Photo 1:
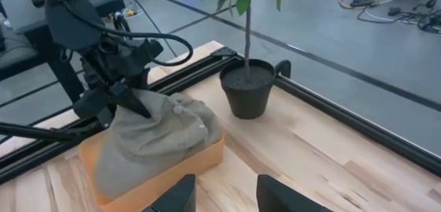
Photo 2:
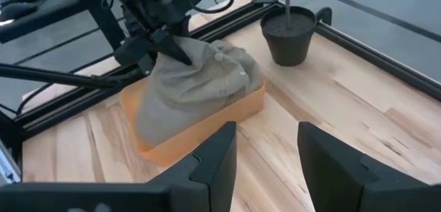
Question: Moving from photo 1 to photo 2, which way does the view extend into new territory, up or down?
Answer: Down

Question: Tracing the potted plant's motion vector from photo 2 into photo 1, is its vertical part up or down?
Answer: Down

